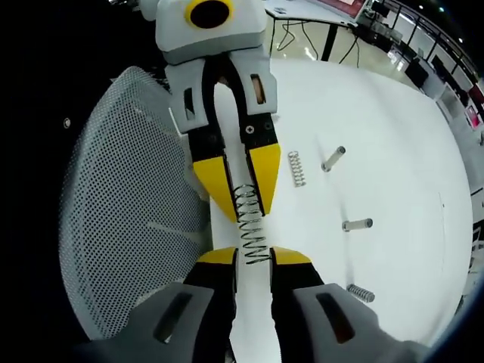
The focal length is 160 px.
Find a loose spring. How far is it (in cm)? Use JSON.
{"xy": [295, 169], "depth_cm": 23.1}
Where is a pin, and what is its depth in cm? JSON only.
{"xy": [333, 158], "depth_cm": 19.5}
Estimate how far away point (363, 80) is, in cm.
31.4
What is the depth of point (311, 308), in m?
0.04
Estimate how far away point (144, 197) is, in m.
0.15
